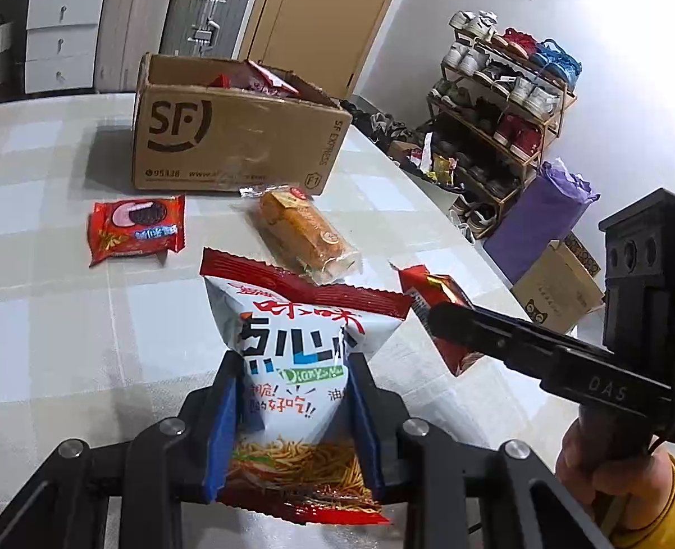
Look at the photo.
Q: what is the distance from camera to pixel [305, 222] minus the distance to pixel [486, 458]
Round it.
A: 25 cm
Q: what is the distance from camera to pixel [532, 98] minus the distance to pixel [214, 350]
Round it.
A: 134 cm
Q: what is the distance from camera to pixel [246, 285] minus the distance to pixel [271, 413]
Round it.
A: 3 cm
Q: What's the camera depth reading for pixel [524, 251]? Round it.
A: 185 cm
